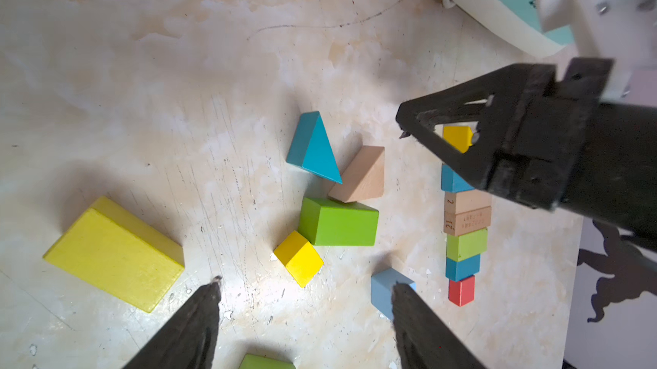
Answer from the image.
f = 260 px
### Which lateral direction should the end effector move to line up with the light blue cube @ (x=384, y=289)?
right

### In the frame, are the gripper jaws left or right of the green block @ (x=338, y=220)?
left

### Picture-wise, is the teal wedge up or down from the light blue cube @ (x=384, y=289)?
up

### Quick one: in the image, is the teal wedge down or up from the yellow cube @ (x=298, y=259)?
up

